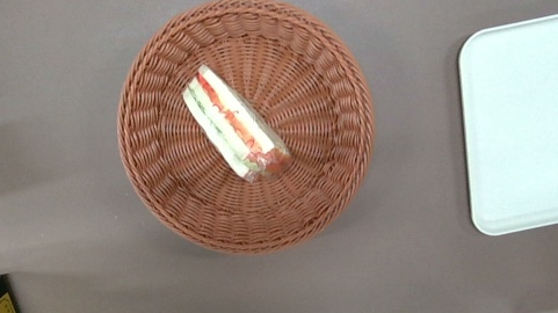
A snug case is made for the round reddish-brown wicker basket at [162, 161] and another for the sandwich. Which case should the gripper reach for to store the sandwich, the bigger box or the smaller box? the smaller box
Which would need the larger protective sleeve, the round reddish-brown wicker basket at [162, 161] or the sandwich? the round reddish-brown wicker basket
